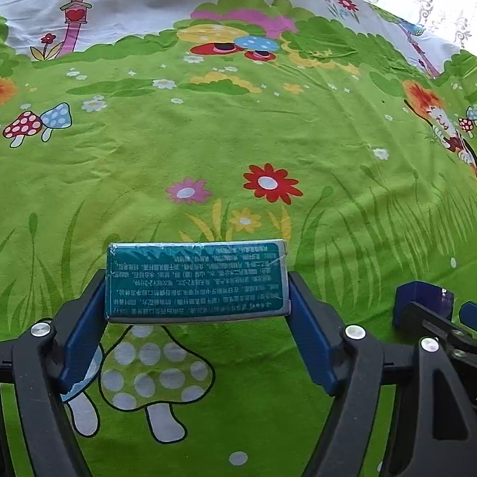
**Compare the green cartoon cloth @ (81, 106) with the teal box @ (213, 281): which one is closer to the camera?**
teal box

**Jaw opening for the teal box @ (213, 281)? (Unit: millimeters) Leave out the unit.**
29

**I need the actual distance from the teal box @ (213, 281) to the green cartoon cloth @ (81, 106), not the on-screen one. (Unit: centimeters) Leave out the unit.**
19

